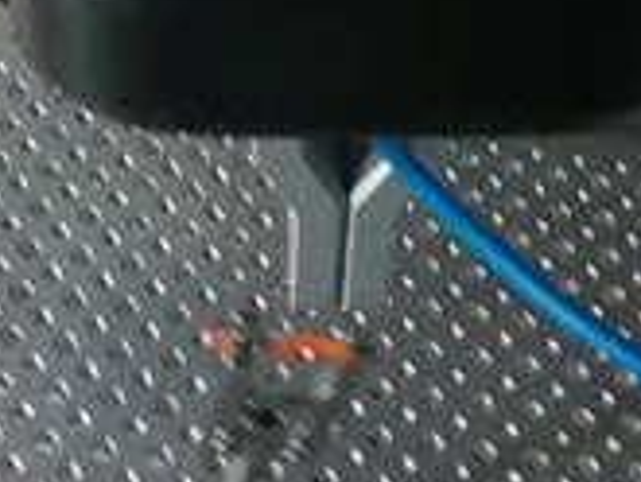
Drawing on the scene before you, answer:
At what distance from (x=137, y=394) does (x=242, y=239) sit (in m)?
0.083

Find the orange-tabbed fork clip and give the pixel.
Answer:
(301,351)

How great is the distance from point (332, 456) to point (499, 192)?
0.499ft

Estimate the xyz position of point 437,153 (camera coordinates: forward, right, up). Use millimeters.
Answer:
(526, 51, 39)

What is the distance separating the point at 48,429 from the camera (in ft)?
1.352

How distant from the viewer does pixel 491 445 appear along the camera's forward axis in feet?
1.468

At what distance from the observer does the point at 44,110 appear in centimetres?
49.1

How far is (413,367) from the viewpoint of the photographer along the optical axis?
1.505 feet

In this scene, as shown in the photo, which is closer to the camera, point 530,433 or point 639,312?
point 530,433

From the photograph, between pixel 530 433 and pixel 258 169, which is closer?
pixel 530 433

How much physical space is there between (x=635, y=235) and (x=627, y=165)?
3.9cm

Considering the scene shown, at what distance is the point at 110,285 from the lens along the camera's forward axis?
0.452 m

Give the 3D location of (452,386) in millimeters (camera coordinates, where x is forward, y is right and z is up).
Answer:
(457, 50, -56)

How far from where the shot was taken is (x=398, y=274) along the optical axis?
19.00 inches

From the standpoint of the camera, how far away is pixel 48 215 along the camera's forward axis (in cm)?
46.1

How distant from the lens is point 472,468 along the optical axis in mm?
439

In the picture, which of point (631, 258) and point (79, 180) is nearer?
point (79, 180)
